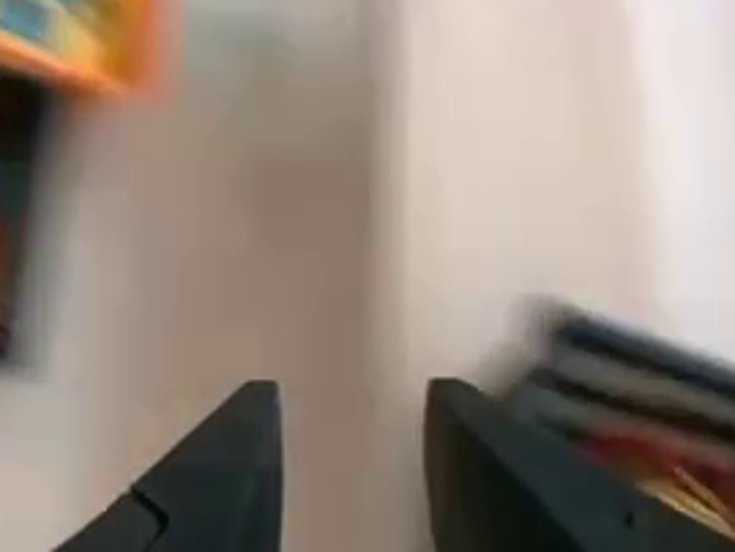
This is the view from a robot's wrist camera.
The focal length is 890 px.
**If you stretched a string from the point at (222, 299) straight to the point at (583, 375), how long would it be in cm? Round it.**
The point at (583, 375) lies at a distance from the point at (222, 299) of about 21cm.

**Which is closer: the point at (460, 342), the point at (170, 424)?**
When the point at (460, 342) and the point at (170, 424) are compared by distance to the camera, the closer is the point at (460, 342).

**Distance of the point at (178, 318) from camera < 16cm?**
no

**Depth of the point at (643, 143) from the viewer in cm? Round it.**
The point at (643, 143) has a depth from the camera of 33cm.

